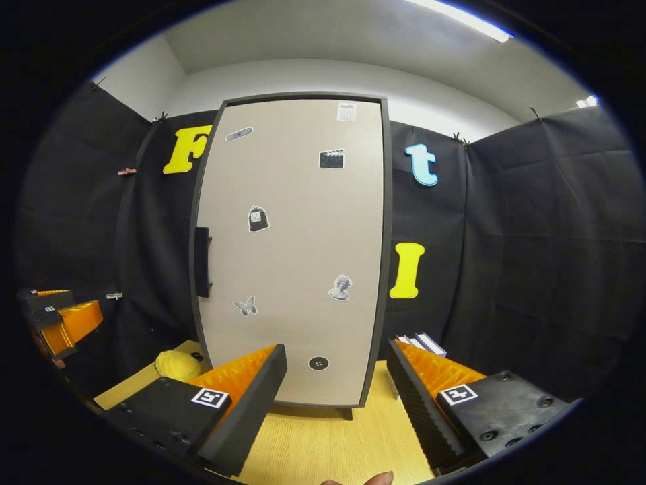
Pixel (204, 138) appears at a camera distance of 83 centimeters.
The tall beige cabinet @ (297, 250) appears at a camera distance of 33 centimeters.
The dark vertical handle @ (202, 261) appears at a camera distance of 31 centimeters.
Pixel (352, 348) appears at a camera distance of 33 centimeters.
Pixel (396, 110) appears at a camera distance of 95 centimeters.
